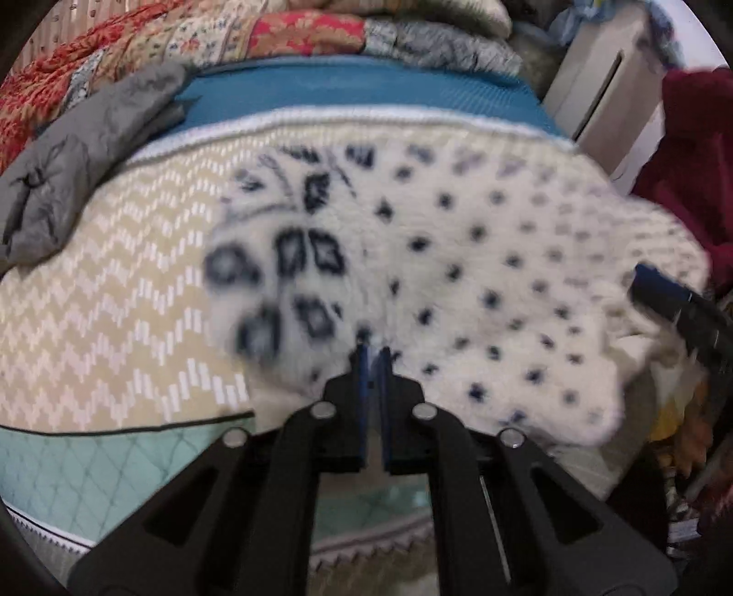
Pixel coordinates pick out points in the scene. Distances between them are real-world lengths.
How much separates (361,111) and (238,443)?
37.8 cm

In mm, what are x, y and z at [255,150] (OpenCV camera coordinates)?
(-117, -143, 243)

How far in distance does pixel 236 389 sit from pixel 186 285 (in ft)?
0.266

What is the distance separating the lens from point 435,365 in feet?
0.501

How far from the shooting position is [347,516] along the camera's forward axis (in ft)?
0.365

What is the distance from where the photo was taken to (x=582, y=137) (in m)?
0.539

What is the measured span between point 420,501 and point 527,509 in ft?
0.327

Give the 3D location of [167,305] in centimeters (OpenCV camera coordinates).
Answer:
(-13.5, 0.8, 15.3)

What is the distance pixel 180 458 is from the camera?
0.108m

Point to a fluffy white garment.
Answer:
(458, 256)

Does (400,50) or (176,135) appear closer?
(176,135)

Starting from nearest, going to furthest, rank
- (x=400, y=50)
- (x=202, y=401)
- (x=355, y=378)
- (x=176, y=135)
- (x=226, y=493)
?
(x=226, y=493), (x=355, y=378), (x=202, y=401), (x=176, y=135), (x=400, y=50)

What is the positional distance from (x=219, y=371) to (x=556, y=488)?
0.162m

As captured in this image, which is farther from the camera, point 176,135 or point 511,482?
point 176,135

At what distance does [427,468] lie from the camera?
0.068 meters

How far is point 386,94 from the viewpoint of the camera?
0.368 metres

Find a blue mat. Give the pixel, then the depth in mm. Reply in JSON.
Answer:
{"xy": [344, 92], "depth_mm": 350}

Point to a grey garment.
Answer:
(77, 160)

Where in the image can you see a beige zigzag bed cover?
(106, 293)

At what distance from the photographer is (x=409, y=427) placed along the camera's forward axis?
0.254 ft

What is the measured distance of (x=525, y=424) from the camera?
4.94 inches

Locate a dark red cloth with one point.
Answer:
[691,151]
